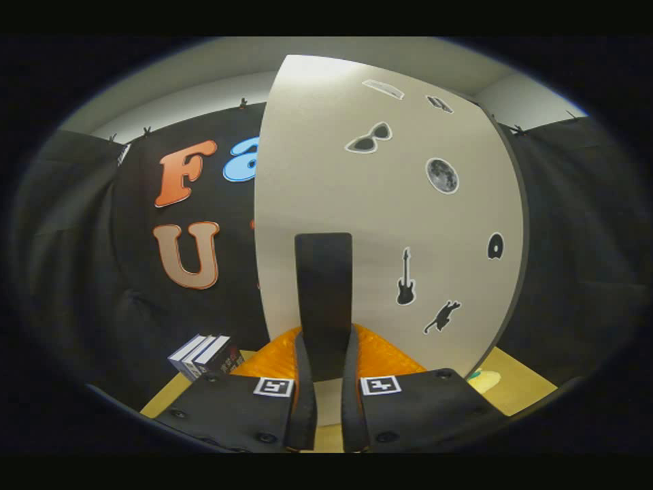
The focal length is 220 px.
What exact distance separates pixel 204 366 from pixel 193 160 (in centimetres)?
85.3

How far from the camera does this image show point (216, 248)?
2.440ft

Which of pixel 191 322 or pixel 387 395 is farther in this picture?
pixel 191 322

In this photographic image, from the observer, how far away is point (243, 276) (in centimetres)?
75.0

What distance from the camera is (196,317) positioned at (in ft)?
2.46

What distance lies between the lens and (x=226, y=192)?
29.34 inches

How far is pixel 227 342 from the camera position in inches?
18.63

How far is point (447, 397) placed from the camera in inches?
2.07

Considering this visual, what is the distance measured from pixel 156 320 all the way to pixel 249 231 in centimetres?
67.8

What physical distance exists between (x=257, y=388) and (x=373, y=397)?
0.146 feet

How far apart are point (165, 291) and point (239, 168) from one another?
2.144ft

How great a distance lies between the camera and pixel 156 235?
0.73 metres

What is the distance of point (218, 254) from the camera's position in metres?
0.74

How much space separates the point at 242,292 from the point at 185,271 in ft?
0.85

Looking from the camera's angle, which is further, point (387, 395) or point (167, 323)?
point (167, 323)

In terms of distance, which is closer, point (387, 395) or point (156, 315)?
point (387, 395)

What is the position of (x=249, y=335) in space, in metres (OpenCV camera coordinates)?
(-0.301, 0.397, 0.761)

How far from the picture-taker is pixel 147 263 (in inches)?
29.09

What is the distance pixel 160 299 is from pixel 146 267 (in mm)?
174

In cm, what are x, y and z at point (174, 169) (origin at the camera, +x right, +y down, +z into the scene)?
(-65.1, -37.8, 74.3)

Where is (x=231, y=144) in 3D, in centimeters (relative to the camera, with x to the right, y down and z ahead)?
(-37.9, -46.5, 75.2)
